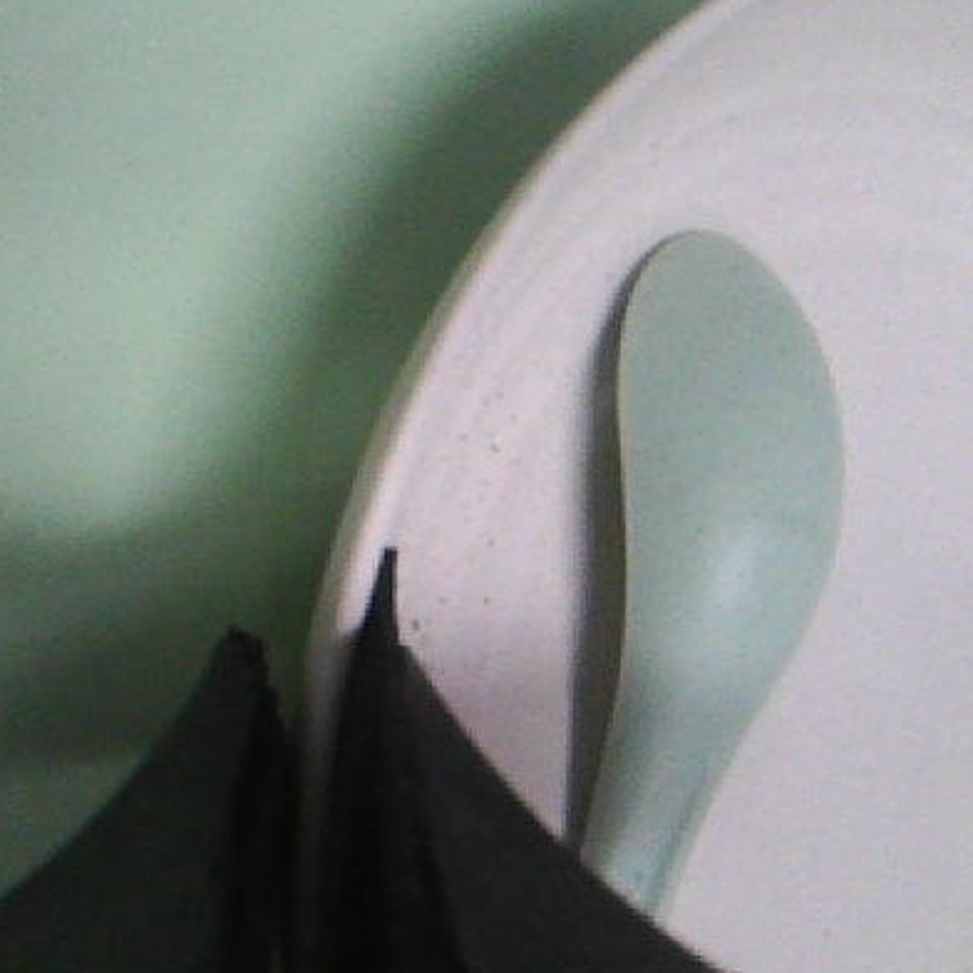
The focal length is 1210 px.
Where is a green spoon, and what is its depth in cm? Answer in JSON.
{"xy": [730, 445], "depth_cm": 15.8}
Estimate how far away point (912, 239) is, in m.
0.191
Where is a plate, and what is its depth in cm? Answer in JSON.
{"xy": [884, 110], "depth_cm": 17.9}
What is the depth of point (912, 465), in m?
0.195
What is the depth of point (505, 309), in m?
0.147
